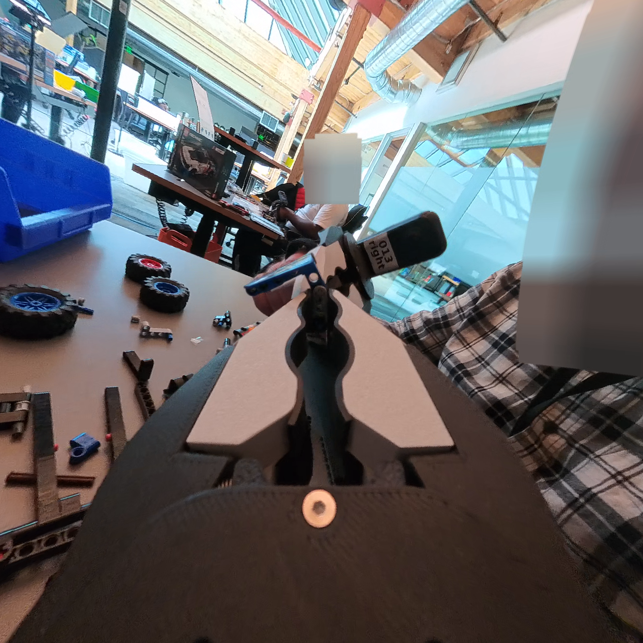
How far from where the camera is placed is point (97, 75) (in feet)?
13.90

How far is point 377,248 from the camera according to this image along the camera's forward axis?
28.8 centimetres

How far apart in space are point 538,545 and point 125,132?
253.36 inches

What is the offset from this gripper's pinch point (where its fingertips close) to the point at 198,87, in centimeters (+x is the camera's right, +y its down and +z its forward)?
(-76.0, -142.6, 151.3)

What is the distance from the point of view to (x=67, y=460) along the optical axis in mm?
172

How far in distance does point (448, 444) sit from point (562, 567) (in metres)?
0.02

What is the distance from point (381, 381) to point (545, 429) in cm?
29.3

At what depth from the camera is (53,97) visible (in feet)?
7.34

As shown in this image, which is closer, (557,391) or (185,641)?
(185,641)

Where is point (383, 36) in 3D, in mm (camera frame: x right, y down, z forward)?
(762, -3485, 3293)

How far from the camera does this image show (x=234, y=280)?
1.799ft

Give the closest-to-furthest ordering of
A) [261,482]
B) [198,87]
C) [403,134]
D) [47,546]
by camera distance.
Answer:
[261,482] < [47,546] < [198,87] < [403,134]

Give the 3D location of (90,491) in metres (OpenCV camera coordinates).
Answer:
(-0.140, 0.103, 0.164)

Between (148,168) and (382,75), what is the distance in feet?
12.40

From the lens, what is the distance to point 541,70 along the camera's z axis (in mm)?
2213

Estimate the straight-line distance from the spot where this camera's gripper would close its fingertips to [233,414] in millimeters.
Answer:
93

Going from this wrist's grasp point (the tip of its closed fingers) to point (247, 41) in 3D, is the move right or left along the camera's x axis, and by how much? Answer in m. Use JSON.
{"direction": "left", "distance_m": 1.355}

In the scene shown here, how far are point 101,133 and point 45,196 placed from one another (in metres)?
0.98

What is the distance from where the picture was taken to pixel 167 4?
14.659 ft

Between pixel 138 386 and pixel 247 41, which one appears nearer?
pixel 138 386

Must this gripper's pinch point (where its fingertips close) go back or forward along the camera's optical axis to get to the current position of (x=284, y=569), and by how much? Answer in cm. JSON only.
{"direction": "back", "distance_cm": 10.9}

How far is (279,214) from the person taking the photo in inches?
76.74

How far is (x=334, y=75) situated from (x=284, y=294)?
415.2cm

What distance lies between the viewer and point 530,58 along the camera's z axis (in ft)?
7.62

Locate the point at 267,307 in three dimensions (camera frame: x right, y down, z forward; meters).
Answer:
(-0.055, -0.014, 0.274)

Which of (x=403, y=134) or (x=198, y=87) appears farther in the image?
(x=403, y=134)

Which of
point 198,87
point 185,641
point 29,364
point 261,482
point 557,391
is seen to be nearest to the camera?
point 185,641
